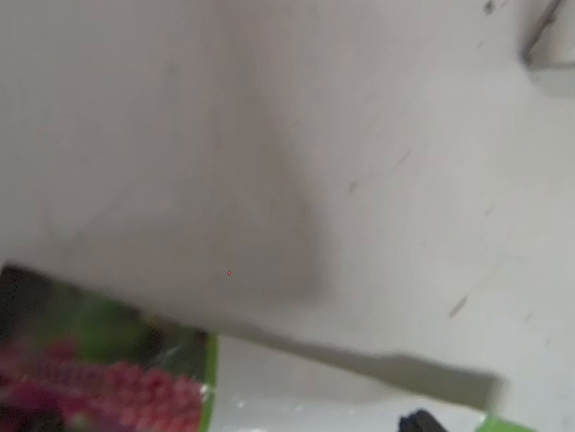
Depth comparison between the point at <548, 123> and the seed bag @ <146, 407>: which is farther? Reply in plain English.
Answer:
Between the point at <548, 123> and the seed bag @ <146, 407>, the greater distance from the camera belongs to the point at <548, 123>.
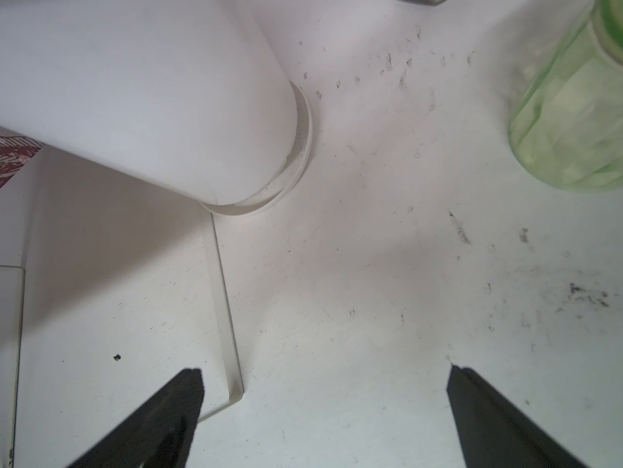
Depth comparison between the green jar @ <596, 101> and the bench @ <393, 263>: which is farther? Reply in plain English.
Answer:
Between the green jar @ <596, 101> and the bench @ <393, 263>, the greater distance from the camera belongs to the bench.
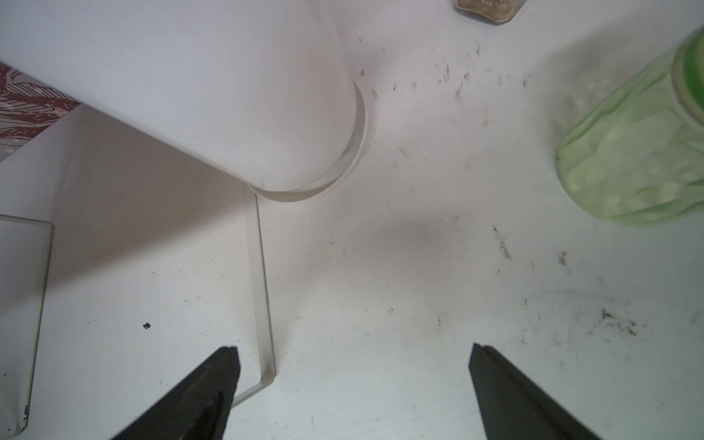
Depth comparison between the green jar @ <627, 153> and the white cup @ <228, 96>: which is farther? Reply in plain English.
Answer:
Between the green jar @ <627, 153> and the white cup @ <228, 96>, the greater distance from the camera belongs to the green jar.
